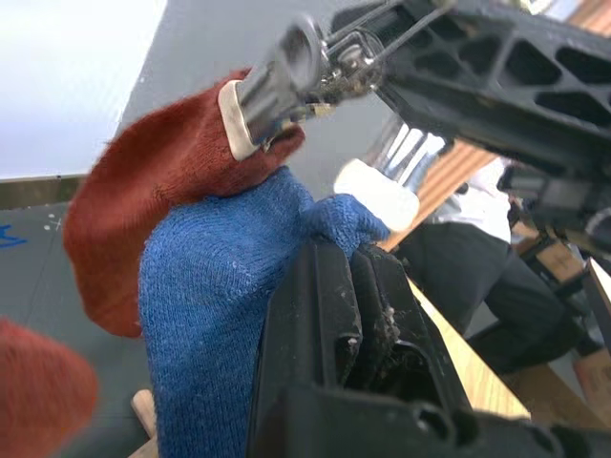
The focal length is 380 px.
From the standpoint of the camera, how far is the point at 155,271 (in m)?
0.09

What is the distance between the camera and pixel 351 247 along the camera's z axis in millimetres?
85

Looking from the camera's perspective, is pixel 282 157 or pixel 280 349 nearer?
pixel 280 349

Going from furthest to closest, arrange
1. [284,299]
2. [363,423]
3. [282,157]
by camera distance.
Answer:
[282,157] > [284,299] > [363,423]

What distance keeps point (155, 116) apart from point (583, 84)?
12.1 cm

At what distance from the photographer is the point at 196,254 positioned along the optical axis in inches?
3.77

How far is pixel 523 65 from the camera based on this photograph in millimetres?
77

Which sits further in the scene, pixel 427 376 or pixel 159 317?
pixel 159 317

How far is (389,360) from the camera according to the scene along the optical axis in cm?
6.3

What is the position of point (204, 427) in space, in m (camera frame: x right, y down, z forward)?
(-0.022, 0.044, 0.083)

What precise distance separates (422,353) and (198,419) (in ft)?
0.17

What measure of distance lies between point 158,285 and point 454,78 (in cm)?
8.2

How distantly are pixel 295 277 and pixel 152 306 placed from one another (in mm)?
39

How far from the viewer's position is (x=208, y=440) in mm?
82

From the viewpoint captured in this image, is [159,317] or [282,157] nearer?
[159,317]

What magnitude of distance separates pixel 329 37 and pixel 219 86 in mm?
43

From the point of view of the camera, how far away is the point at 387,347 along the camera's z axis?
62 mm

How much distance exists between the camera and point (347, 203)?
0.09 meters

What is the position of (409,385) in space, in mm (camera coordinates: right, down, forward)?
(17, 26, 63)

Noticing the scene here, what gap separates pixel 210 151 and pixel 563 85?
3.51 inches

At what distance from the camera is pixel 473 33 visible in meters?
0.08

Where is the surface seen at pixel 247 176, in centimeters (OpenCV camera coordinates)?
(-1.8, -1.6, 11.9)

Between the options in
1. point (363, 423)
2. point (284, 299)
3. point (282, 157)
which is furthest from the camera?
point (282, 157)
